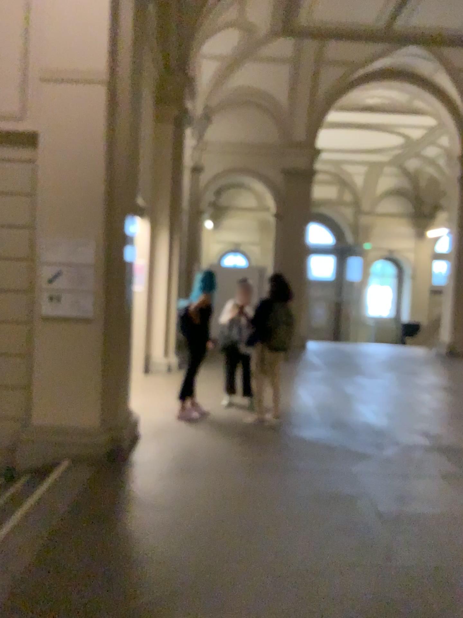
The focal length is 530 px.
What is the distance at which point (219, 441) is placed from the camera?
495 cm

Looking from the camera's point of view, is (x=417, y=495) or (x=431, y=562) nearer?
(x=431, y=562)

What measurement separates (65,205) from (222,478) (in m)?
2.53

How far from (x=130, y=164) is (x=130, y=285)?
107 centimetres

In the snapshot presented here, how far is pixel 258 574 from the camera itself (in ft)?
9.12

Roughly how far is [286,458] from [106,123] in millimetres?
3214

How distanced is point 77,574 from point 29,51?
3.89 meters

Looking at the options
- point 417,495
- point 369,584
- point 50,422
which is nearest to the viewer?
point 369,584

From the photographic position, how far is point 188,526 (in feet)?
10.7

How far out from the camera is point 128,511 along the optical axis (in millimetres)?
3430

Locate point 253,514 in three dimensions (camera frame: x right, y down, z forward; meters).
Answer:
(0.14, 1.37, 3.49)

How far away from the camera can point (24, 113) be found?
172 inches

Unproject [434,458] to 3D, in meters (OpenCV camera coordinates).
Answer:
(1.79, 1.34, 4.68)

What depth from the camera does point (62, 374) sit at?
442 centimetres

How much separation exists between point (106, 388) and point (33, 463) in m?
0.83

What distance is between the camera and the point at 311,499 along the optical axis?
148 inches

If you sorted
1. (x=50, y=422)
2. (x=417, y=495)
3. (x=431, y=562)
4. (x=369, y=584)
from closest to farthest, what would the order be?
1. (x=369, y=584)
2. (x=431, y=562)
3. (x=417, y=495)
4. (x=50, y=422)

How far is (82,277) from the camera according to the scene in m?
4.35

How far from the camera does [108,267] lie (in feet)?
14.7

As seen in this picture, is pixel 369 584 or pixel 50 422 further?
pixel 50 422

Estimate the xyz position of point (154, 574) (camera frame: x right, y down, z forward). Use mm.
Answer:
(-404, 1381, 2732)

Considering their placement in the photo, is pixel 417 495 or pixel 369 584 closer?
pixel 369 584

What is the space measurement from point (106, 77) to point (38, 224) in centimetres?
133
